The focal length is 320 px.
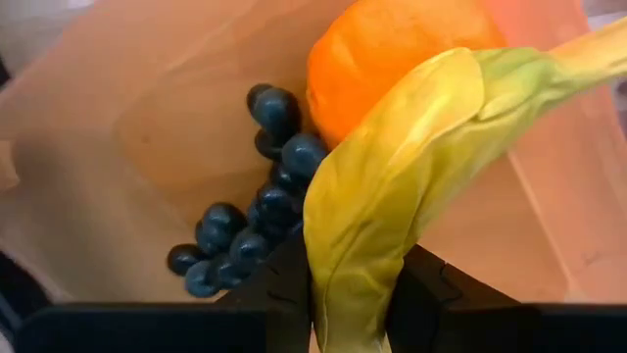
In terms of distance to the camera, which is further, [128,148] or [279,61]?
[128,148]

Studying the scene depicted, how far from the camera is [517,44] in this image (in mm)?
138

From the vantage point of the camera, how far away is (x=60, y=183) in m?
0.180

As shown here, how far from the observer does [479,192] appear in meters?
0.165

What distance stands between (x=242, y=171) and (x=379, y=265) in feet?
0.378

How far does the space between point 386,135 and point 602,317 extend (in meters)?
0.039

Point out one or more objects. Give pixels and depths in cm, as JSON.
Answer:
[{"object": "banana", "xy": [393, 201], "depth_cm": 6.1}, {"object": "orange", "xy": [382, 54], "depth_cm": 8.9}]

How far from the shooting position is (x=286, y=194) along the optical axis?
11.6cm

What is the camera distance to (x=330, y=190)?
67 mm

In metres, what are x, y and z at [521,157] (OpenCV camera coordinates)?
(0.102, -0.011, 0.157)

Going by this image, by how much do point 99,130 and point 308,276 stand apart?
153 mm

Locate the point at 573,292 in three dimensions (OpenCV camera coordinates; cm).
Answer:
(15.4, 6.8, 18.8)

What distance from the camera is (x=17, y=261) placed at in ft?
0.663

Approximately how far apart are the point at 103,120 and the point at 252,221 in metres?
0.104

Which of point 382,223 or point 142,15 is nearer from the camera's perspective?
point 382,223

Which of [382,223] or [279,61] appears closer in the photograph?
[382,223]

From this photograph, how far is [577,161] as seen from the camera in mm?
156

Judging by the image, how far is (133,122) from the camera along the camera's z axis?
0.162m
